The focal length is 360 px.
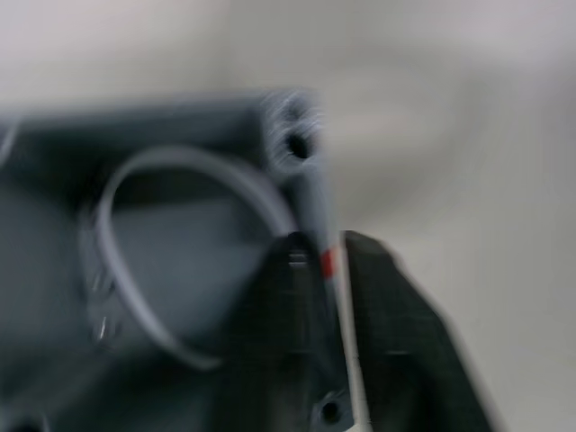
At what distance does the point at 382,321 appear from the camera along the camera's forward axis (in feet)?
0.207

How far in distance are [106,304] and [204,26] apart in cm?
9.2

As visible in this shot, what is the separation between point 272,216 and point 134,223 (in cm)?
4.1

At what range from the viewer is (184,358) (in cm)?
10.2

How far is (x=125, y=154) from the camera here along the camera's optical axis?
0.095 m

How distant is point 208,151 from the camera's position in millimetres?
96

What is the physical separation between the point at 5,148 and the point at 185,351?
0.068 m

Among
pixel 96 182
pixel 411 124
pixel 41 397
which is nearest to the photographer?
pixel 41 397

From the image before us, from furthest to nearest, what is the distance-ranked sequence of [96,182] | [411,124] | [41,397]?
[411,124]
[96,182]
[41,397]

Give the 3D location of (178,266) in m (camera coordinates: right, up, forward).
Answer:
(-0.032, -0.015, 0.102)

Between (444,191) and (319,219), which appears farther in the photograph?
(444,191)

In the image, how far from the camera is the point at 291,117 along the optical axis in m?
0.079

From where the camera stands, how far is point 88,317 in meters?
0.100

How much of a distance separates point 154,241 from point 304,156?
0.172 feet

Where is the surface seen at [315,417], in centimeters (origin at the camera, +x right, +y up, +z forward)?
(0.6, -4.6, 8.0)

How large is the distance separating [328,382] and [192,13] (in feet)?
0.384

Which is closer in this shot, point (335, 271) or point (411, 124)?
point (335, 271)

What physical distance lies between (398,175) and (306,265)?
61 millimetres

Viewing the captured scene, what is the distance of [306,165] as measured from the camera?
0.257ft

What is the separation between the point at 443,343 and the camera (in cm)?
6.0

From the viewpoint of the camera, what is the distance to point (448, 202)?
123mm

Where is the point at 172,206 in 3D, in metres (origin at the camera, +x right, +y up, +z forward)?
(-0.033, 0.002, 0.100)

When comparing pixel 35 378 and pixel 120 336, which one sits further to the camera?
pixel 120 336
